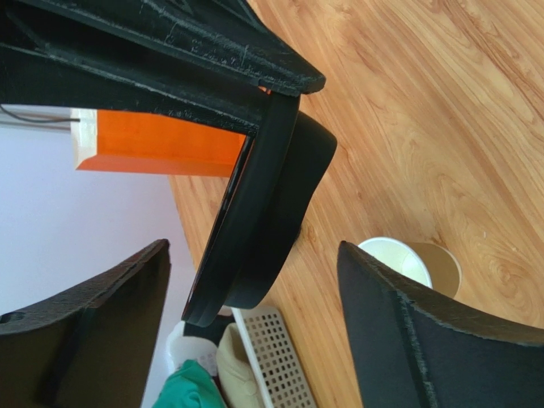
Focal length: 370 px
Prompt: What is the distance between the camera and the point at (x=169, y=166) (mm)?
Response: 515 mm

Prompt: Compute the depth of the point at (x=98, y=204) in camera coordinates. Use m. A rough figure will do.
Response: 0.75 m

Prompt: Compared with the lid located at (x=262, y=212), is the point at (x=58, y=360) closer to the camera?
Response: Yes

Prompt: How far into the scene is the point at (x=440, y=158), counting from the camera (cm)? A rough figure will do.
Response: 39 cm

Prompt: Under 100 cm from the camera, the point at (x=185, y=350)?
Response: Yes

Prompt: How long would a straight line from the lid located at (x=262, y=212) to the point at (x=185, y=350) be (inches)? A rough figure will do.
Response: 25 in

